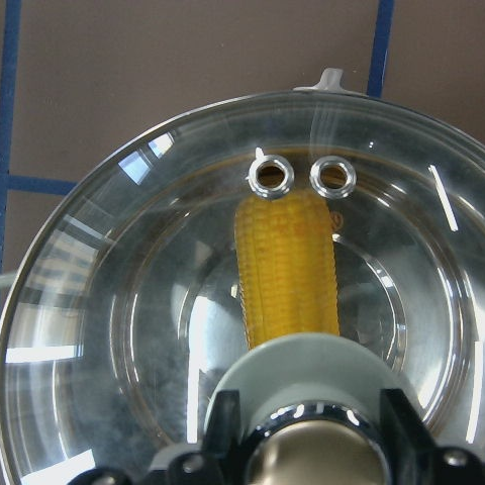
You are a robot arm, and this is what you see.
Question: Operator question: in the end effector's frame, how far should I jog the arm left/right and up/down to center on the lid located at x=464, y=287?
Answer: 0.086 metres to the right, 0.028 metres up

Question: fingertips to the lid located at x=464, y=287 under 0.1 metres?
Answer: nope

